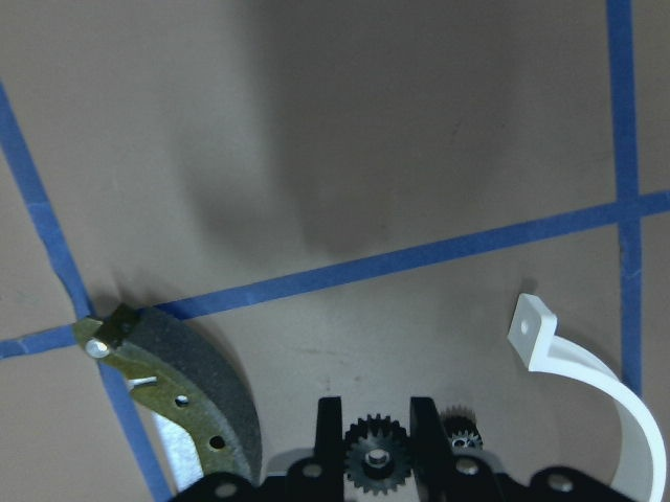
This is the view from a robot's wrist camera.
Does the surface at column 445, row 457 or the surface at column 150, row 359 sit farther from the camera?
[a] the surface at column 445, row 457
[b] the surface at column 150, row 359
Answer: b
i need the depth for the surface at column 567, row 99
[a] 19.5 centimetres
[b] 13.1 centimetres
Answer: a
Are the camera and the surface at column 352, row 302 separated by more than 9.3 centimetres?
[a] No
[b] Yes
Answer: b
Depth to the surface at column 629, row 58, please.
[a] 5.9 centimetres
[b] 19.1 centimetres
[c] 12.9 centimetres
[d] 8.7 centimetres
Answer: b
How far is the surface at column 92, row 256 from me, looking through this camera?
[a] 20.3 centimetres
[b] 43.4 centimetres
[c] 92.9 centimetres
Answer: a
Under 9 centimetres from the camera, the surface at column 98, row 62?
[a] Yes
[b] No
Answer: b
